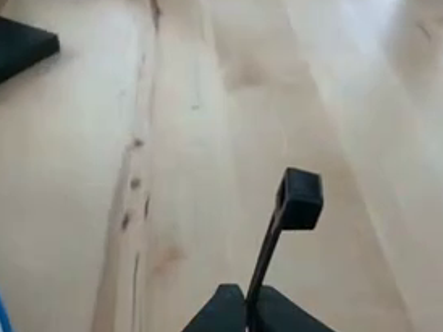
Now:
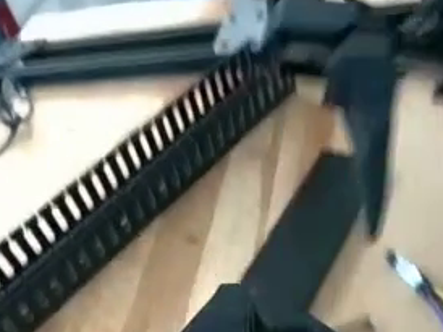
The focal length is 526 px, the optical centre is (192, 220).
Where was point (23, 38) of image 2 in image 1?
out of view
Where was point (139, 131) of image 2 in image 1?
out of view
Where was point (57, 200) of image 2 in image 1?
out of view
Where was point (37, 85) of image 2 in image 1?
out of view
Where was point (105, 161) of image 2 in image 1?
out of view
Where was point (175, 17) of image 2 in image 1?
out of view
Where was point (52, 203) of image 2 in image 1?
out of view
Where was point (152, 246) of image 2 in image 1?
out of view
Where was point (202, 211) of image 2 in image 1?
out of view
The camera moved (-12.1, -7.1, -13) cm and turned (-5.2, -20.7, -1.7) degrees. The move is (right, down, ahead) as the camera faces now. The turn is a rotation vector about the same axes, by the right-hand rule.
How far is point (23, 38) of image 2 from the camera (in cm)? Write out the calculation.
Match in image 1: out of view, so can't triangulate
Estimated depth ≈ 70.6 cm
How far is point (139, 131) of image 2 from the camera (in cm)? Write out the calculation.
Match in image 1: out of view, so can't triangulate
Estimated depth ≈ 44.5 cm
